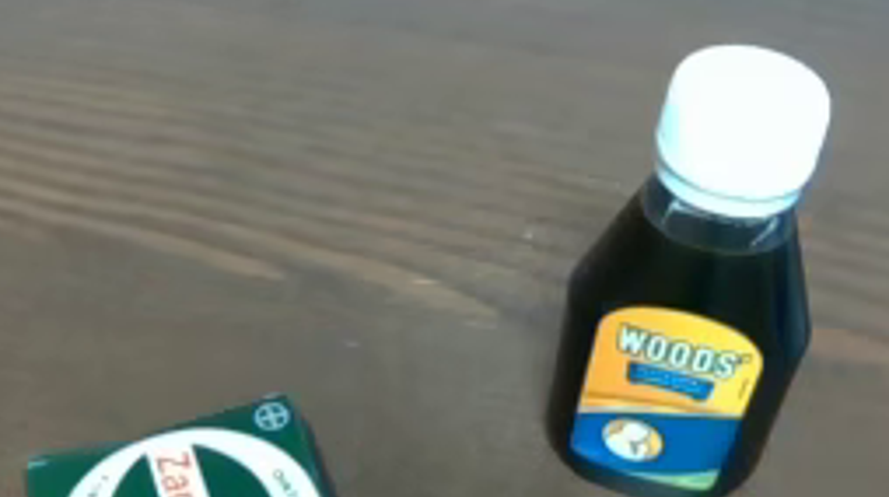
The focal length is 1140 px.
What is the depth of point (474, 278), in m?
0.338
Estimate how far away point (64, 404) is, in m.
0.301
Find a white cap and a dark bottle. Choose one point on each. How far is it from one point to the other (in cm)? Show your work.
White cap: pixel (750, 99), depth: about 21.5 cm
Dark bottle: pixel (687, 288), depth: about 23.6 cm
Gap in the image plane: about 3.6 cm
Depth gap = 23.6 - 21.5 = 2.1 cm
Total distance = sqrt(gap in the image plane^2 + depth gap^2) = sqrt(3.6^2 + 2.1^2) = 4.2 cm
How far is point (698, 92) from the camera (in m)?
0.217
